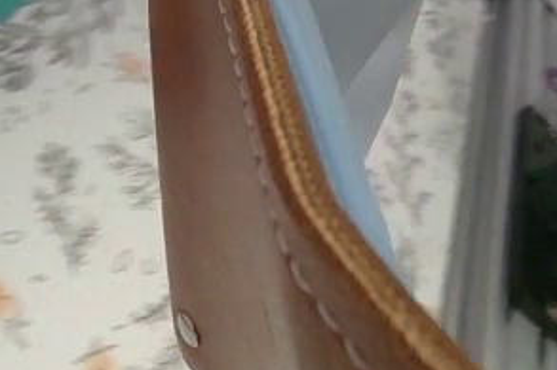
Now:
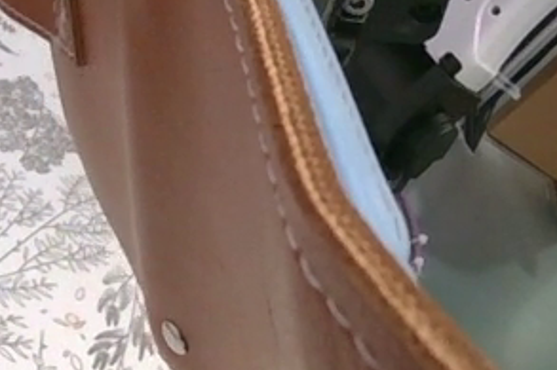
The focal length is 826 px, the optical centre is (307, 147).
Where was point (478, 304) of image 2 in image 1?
out of view
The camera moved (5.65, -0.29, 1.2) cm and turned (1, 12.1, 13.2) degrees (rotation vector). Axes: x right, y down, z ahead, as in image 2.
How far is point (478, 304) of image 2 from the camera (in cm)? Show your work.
Match in image 1: out of view, so can't triangulate
Estimated depth ≈ 64.6 cm
